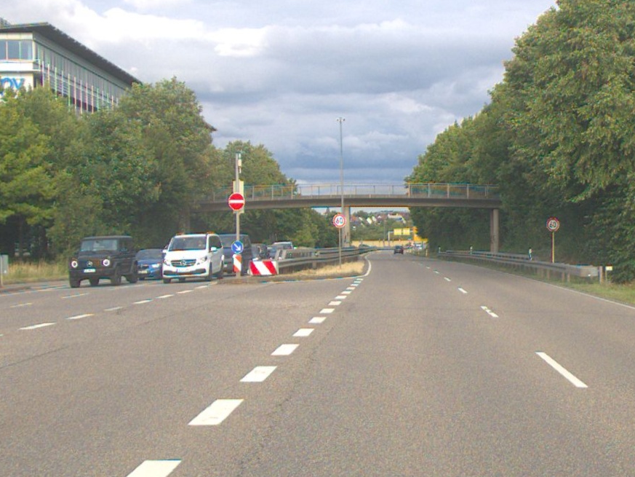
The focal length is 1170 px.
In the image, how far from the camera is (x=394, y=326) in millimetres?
21364

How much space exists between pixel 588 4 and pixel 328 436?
41182 millimetres

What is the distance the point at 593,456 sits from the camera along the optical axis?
27.6 ft

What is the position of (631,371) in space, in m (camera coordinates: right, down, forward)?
(3.81, 1.54, 13.98)

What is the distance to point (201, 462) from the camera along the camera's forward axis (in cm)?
824

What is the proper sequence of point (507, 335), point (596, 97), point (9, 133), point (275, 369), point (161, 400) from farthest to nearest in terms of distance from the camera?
point (9, 133) > point (596, 97) > point (507, 335) > point (275, 369) > point (161, 400)

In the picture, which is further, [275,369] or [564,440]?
[275,369]

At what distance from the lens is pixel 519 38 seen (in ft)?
179

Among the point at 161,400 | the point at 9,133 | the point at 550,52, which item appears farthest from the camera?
the point at 9,133

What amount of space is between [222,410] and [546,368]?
16.4 ft

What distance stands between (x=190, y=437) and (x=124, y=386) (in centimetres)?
360

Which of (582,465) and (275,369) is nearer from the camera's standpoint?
(582,465)

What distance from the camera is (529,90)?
4778 centimetres

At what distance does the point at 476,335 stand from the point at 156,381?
7685 mm

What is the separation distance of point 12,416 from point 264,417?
2.21 metres

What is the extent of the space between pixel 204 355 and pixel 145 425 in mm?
6357

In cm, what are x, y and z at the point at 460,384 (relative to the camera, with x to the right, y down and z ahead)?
(154, 150, 1266)

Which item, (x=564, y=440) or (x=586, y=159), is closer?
(x=564, y=440)

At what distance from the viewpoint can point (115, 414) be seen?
10.7 meters

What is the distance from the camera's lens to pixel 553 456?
8.40 m

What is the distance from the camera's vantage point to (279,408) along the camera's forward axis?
1094 cm

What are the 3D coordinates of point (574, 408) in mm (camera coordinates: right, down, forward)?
(2406, 1521, 10867)

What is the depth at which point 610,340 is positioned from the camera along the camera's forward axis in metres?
18.3
